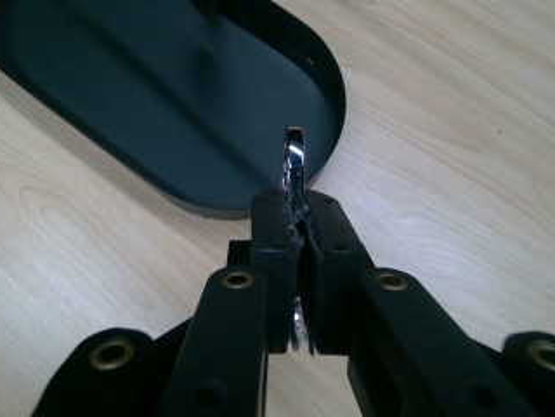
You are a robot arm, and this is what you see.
Give me the depth of the spot at (363, 216). Answer: Approximately 264 mm
What's the distance from my viewpoint to the spot at (13, 391)? Answer: Approximately 223 mm
ok so the spot at (521, 110) and the spot at (281, 259), which one is further away from the camera in this shot Answer: The spot at (521, 110)
So how far away from us is the spot at (264, 39) in this picture? Answer: Approximately 291 mm
what is distance of the spot at (66, 42) to the camera Answer: Approximately 284 mm
